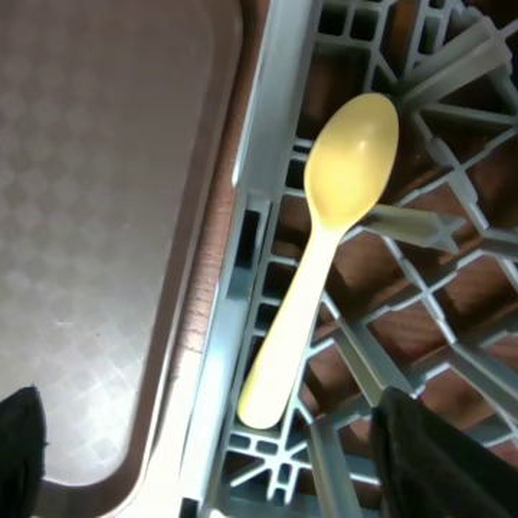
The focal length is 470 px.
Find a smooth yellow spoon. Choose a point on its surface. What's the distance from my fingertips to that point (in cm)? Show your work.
Where the fingertips would meet: pixel (201, 428), depth: about 9.5 cm
Smooth yellow spoon: pixel (353, 156), depth: about 17.8 cm
Forward = object depth - fingertip depth = 17.8 - 9.5 = 8.3 cm
Right of the fingertips: about 5.8 cm
Down from the fingertips: about -7.3 cm
Total distance = sqrt(forward^2 + right^2 + down^2) = sqrt(8.3^2 + 5.8^2 + (-7.3)^2) = 12.5 cm
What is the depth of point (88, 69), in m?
0.226
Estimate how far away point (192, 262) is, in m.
0.228
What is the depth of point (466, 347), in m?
0.205
